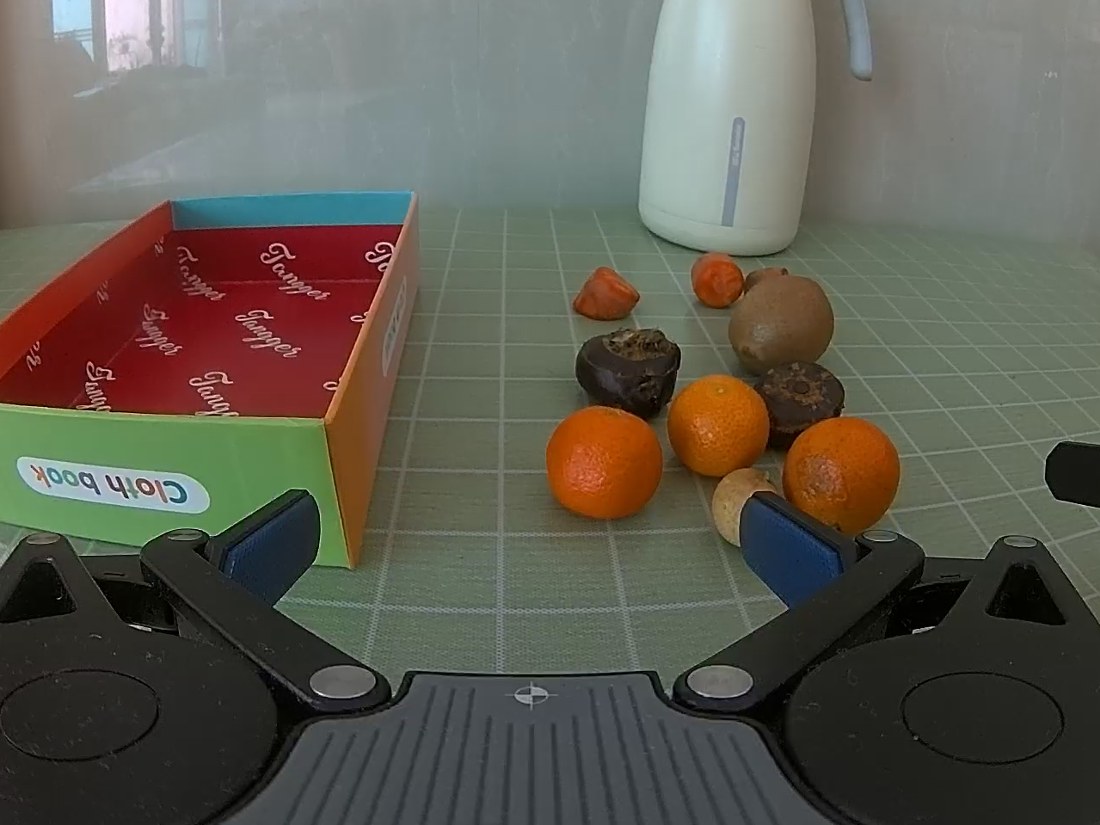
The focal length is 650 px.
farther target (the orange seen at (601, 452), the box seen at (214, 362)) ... The box.
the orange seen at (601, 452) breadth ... 3.9 cm.
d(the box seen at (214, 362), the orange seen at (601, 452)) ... 20.1 cm.
